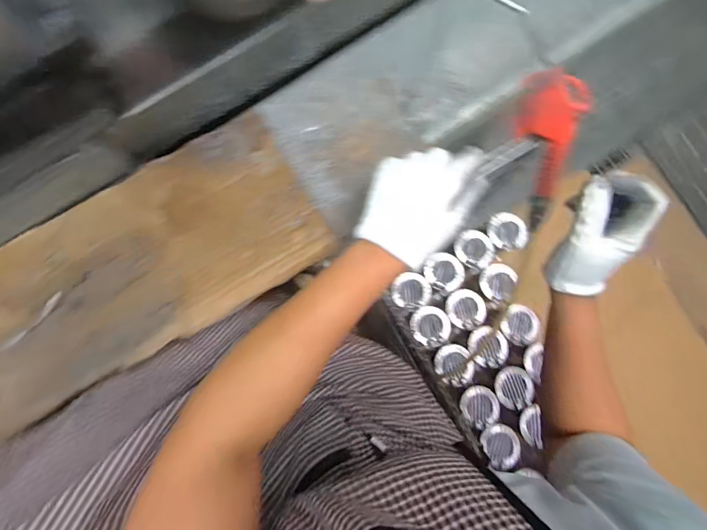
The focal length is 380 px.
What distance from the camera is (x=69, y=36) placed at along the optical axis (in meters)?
0.377

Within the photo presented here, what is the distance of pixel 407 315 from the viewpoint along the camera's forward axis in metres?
0.923

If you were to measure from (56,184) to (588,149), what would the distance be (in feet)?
4.284

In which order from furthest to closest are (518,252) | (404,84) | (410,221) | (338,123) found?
1. (518,252)
2. (404,84)
3. (338,123)
4. (410,221)

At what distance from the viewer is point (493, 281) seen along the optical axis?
0.891 meters

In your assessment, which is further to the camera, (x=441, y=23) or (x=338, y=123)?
(x=441, y=23)

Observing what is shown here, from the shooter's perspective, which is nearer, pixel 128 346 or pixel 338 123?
pixel 128 346

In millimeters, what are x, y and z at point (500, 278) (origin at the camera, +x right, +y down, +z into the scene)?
(346, 31, 886)

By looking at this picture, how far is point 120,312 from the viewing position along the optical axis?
17.25 inches

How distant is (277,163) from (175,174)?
0.411ft

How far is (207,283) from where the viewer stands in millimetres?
441

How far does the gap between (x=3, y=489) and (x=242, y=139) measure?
43.2 cm

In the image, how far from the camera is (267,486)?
0.385m

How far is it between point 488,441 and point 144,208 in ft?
2.679

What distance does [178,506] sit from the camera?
0.244 metres

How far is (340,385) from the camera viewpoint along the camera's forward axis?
0.518 meters

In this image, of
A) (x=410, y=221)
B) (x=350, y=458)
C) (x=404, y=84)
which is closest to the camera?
(x=410, y=221)

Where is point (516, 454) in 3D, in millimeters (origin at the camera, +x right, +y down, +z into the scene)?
(363, 421, 836)

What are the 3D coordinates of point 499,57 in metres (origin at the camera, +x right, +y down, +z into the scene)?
(0.226, -0.320, 0.582)

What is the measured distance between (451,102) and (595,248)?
31.1 centimetres

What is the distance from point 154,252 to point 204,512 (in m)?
0.298

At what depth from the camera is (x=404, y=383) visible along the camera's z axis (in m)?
0.595

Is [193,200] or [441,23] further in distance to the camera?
[441,23]
